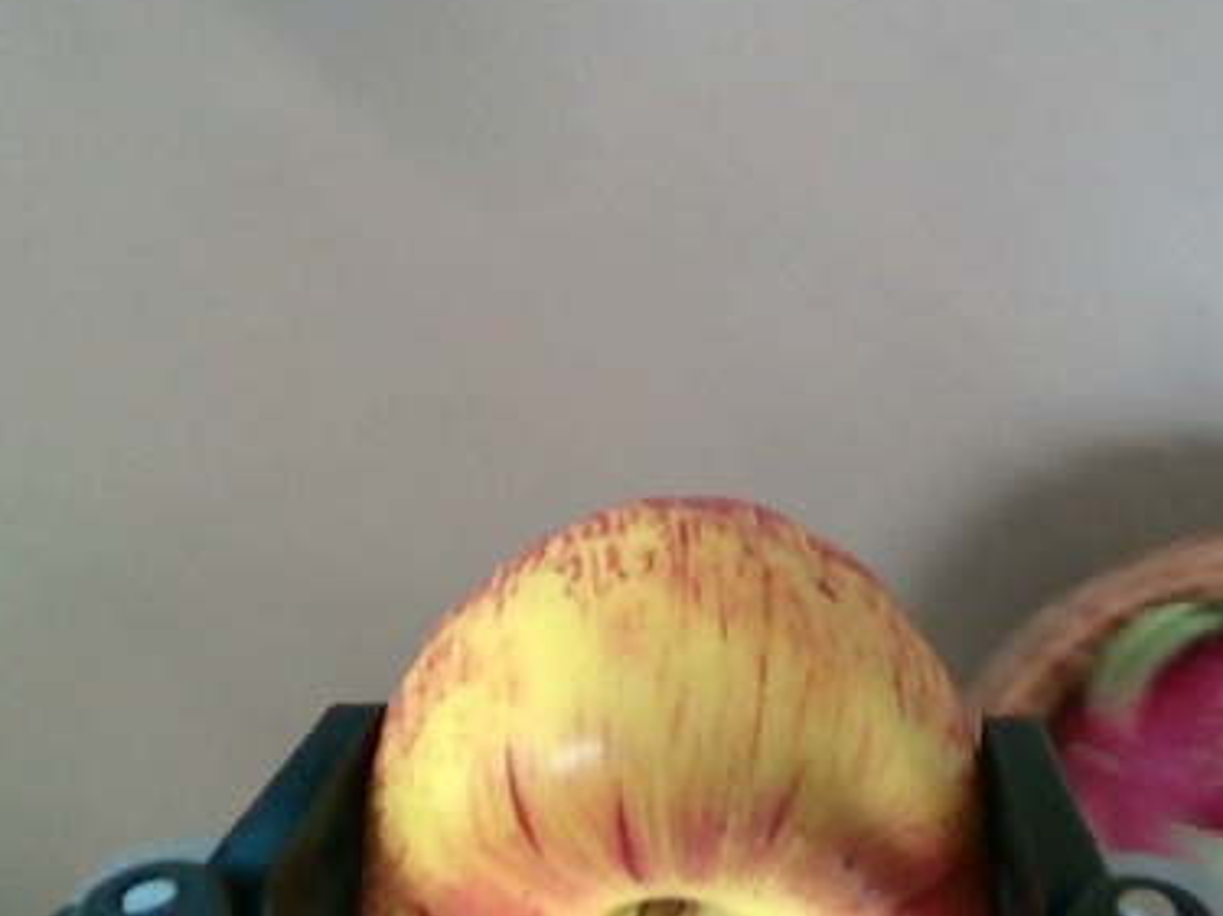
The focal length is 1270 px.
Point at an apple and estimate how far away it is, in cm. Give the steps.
Pixel: (676, 862)
Endpoints: (370, 798), (976, 798)
Size in pixels = 976 - 370 = 606 px
True size ≈ 6.5 cm
Depth = focal length * true size / size in pixels = 1270 * 6.5 / 606 = 13.6 cm
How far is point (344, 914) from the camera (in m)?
0.142
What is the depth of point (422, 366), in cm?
50.3
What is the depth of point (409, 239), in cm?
49.0
